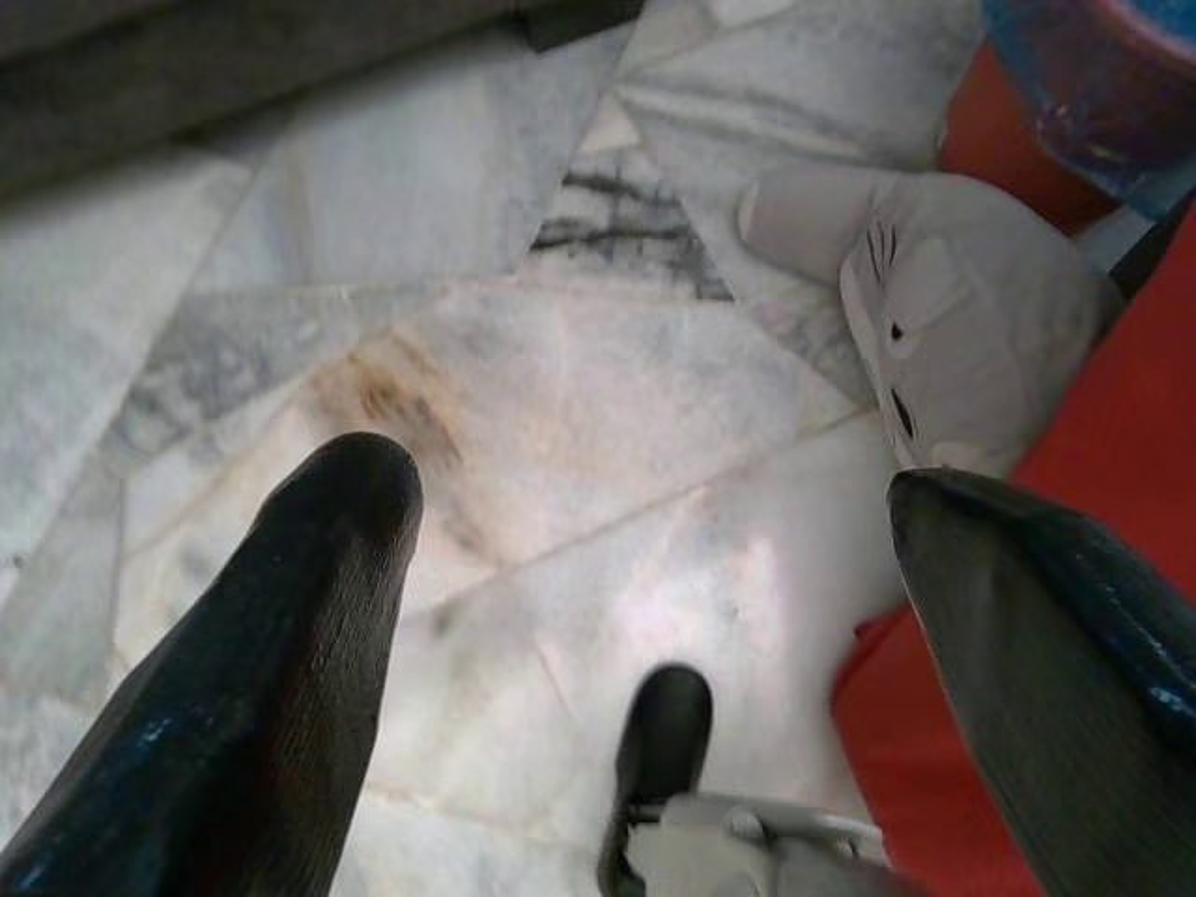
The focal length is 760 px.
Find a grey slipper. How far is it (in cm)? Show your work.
Position in the image: (953, 326)
Edge pixels: (856, 344), (1036, 217)
Span in the image = √((1036 − 856)² + (344 − 217)²) = 220 px
Real span ≈ 16.6 cm
Depth = focal length × real span / span in the image = 760 × 16.6 / 220 = 57.3 cm
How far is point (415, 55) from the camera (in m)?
0.789
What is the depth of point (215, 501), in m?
0.679
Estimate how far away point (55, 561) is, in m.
0.666
